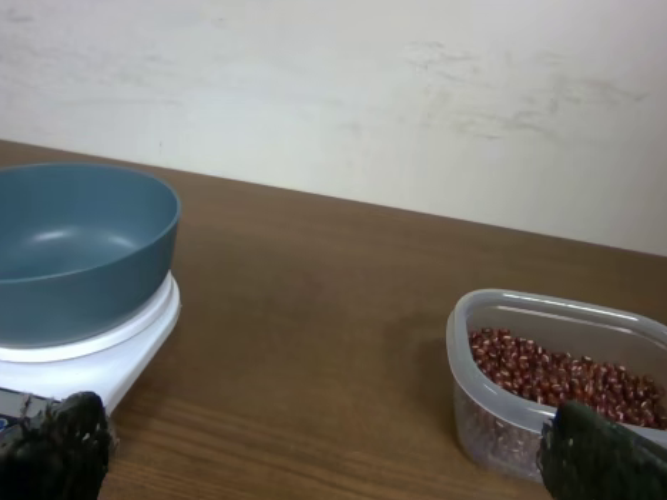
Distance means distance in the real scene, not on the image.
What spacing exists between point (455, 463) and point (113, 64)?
61.3cm

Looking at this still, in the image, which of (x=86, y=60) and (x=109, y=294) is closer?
(x=109, y=294)

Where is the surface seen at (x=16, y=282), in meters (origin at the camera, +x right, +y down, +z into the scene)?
(-0.160, 0.017, 0.231)

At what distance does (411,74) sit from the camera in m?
0.548

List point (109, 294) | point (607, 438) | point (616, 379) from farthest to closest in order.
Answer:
point (616, 379)
point (109, 294)
point (607, 438)

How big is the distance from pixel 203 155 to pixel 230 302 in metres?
0.310

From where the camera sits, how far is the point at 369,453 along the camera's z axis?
28.8 cm

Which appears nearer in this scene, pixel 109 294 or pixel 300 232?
pixel 109 294

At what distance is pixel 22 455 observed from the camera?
7.0 centimetres

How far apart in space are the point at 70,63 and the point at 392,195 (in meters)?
0.466

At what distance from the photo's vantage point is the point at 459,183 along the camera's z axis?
1.960ft

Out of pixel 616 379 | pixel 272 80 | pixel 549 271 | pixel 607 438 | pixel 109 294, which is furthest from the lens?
pixel 272 80

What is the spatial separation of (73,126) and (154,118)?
0.130 meters

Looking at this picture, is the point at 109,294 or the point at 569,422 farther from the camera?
the point at 109,294

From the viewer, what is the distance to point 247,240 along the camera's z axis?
19.91 inches

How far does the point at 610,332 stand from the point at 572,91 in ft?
1.061

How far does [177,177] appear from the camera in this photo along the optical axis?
63.4 cm

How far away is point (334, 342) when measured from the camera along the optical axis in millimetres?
376

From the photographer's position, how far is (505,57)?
0.521 metres

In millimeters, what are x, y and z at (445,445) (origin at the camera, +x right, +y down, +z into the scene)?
(73, 127, 300)

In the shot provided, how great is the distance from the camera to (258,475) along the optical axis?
0.267 m

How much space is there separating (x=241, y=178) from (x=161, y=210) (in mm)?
307

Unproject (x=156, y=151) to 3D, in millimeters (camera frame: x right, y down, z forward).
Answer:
(-251, -139, 651)
